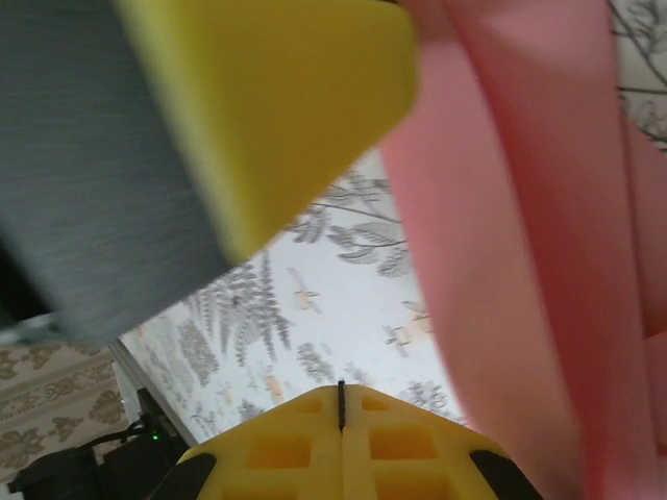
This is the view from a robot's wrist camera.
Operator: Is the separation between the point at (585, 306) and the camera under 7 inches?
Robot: yes
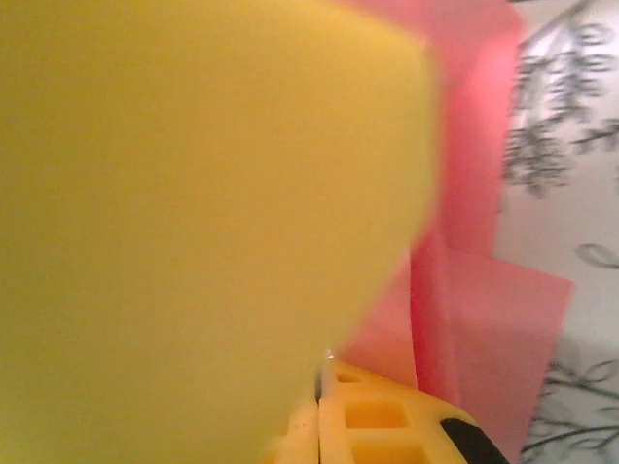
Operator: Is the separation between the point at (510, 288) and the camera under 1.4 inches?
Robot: no
